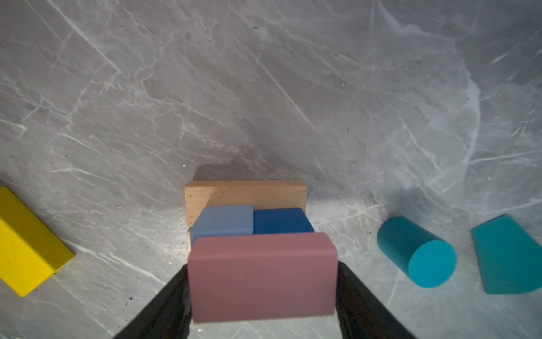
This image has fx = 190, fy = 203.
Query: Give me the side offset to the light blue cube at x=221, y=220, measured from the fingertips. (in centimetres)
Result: 2.1 cm left
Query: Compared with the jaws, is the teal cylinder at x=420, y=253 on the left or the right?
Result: Right
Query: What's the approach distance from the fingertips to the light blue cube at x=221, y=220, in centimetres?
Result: 1.4 cm
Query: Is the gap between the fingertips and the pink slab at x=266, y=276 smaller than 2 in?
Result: Yes
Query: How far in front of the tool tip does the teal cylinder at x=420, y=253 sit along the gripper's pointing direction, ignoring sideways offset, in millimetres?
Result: 15 mm
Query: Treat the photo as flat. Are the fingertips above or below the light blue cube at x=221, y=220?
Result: Below
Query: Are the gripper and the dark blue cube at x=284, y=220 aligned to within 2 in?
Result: Yes
